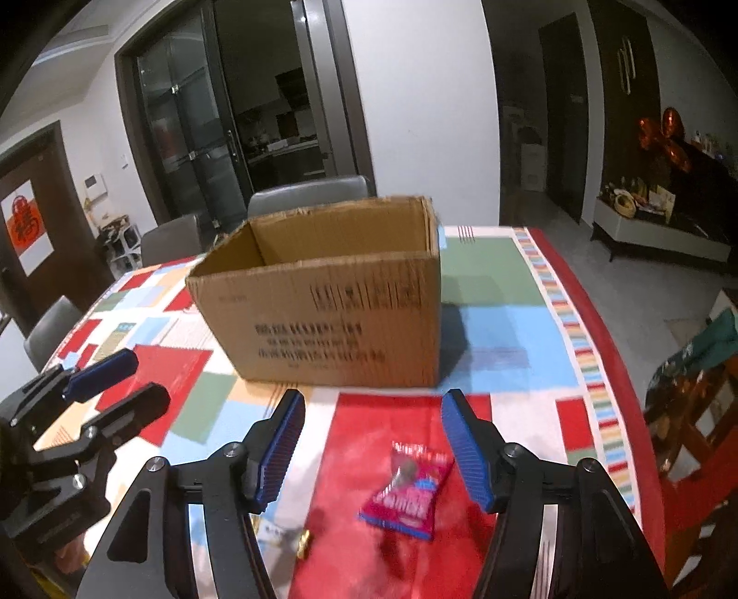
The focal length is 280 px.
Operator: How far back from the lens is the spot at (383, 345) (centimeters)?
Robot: Roughly 24.1 cm
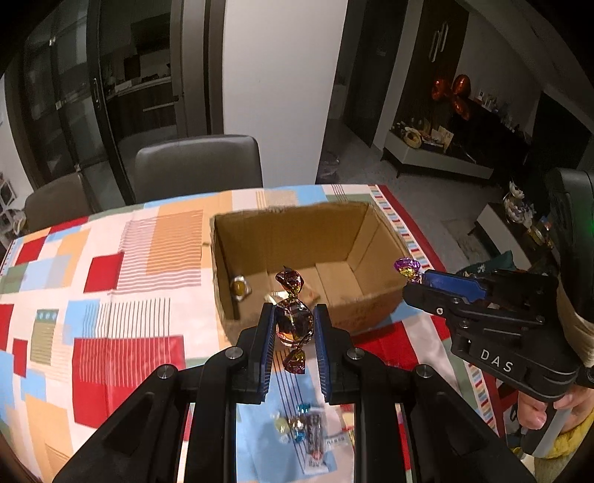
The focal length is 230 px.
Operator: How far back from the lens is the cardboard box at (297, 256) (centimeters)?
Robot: Roughly 38.4 cm
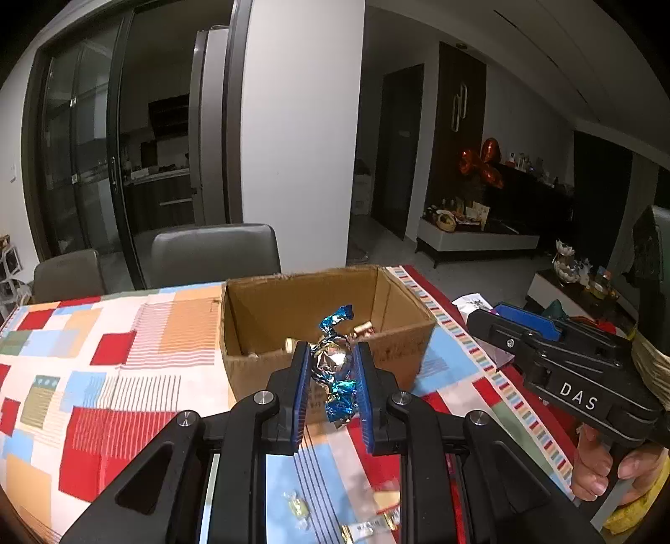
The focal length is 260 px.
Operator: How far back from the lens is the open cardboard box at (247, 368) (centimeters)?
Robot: Roughly 21.6 cm
